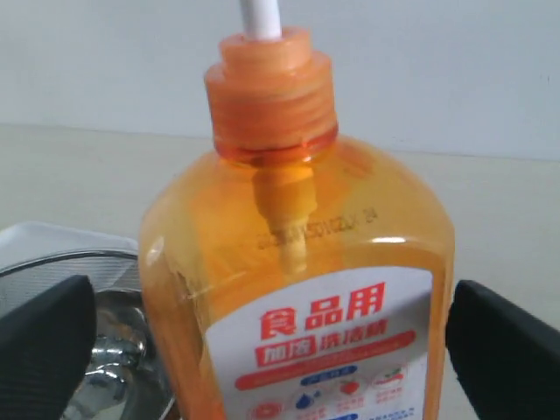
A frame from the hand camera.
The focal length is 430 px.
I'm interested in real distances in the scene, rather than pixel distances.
Prompt: How far is point (28, 172) away from point (410, 91)? Round it. Write numbers in words.
Response: fifty-eight centimetres

Prompt: Which lies at a shorter distance from the camera: point (410, 91) or point (28, 172)?
Response: point (410, 91)

Prompt: camera to point (556, 33) distance pls
Round it. Write numbers in words.
Response: forty-five centimetres

Prompt: How far is point (17, 15) from where the picture was taken? Round it. Write numbers in words.
Response: seventy-one centimetres

Prompt: If you measured straight from point (556, 33) to point (385, 146) with a ruler, what would you get? Round it. Write numbers in words.
Response: twenty-two centimetres

Prompt: Please determine how far apart point (106, 39) and point (167, 98) are. Round it. Write numbers in words.
Response: twelve centimetres

Prompt: What's the camera's distance to point (385, 146)? Round it. Write numbers in words.
Response: fifty-nine centimetres

